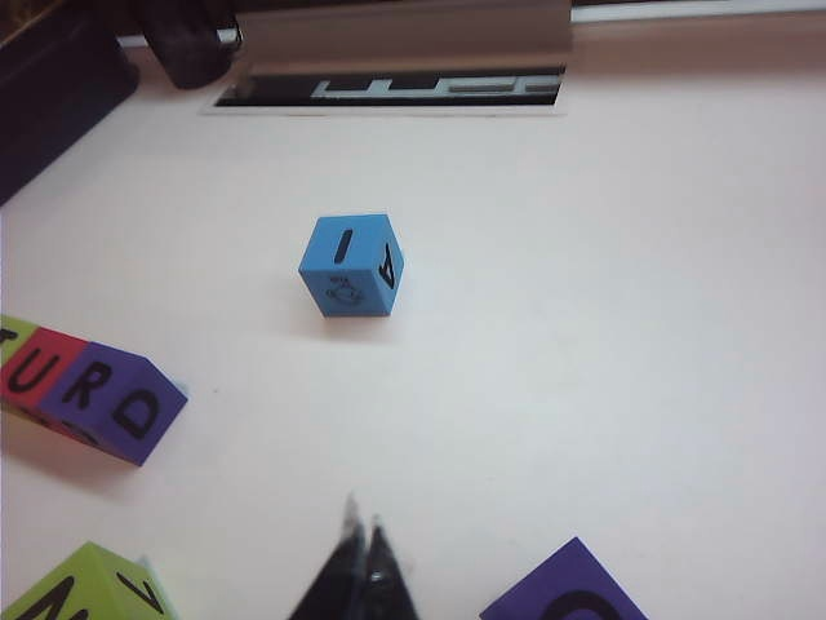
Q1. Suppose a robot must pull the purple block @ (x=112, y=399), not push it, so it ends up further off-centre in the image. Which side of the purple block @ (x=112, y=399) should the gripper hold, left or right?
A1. Left

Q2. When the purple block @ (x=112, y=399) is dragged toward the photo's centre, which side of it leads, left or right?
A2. Right

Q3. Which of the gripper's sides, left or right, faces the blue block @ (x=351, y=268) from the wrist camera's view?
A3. Left

